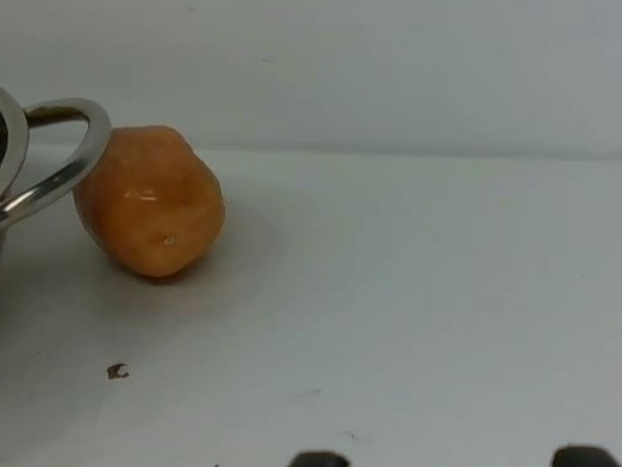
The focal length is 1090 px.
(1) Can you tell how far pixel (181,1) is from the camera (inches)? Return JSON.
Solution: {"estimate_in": 23.2}
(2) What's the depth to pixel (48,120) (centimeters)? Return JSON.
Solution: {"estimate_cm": 46.8}
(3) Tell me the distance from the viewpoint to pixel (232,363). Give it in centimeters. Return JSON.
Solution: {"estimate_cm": 43.7}
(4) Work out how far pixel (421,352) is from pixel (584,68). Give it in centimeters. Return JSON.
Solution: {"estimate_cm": 20.9}
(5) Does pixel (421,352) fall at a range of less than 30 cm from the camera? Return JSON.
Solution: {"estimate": false}
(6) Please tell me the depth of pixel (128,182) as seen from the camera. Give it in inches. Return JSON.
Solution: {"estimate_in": 18.1}
